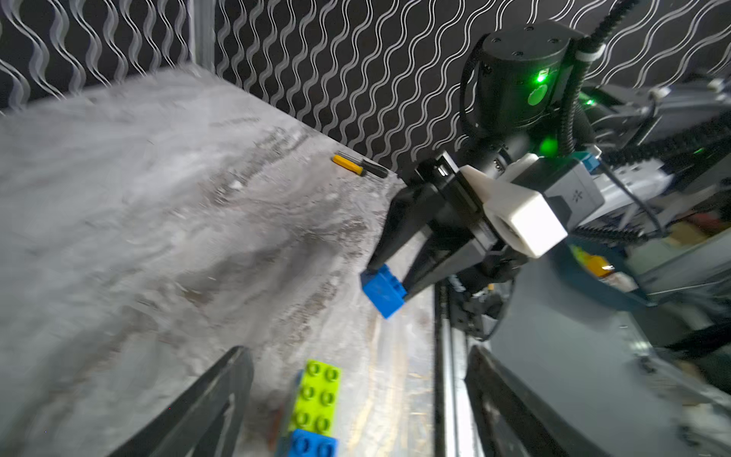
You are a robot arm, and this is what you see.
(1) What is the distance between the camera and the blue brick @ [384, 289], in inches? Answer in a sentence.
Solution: The camera sees the blue brick @ [384, 289] at a depth of 8.2 in.
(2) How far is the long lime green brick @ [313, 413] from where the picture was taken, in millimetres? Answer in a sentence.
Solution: The long lime green brick @ [313, 413] has a depth from the camera of 195 mm.
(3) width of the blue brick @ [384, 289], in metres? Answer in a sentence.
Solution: The breadth of the blue brick @ [384, 289] is about 0.036 m.
